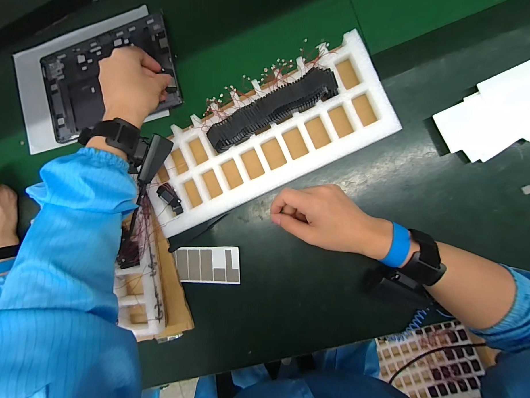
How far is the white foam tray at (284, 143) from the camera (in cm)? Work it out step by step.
Endpoints: (149, 194), (382, 85)
True size ≈ 37.7 cm
Size in the image = √((382 - 149)² + (194 - 85)²) = 257 px
Focal length ≈ 220 px
Distance = focal length · true size / size in the image = 220 · 37.7 / 257 = 32.3 cm
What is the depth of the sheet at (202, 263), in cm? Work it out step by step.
Endpoints: (175, 265), (239, 265)
True size ≈ 10.3 cm
Size in the image = 239 - 175 = 64 px
Distance = focal length · true size / size in the image = 220 · 10.3 / 64 = 35.4 cm
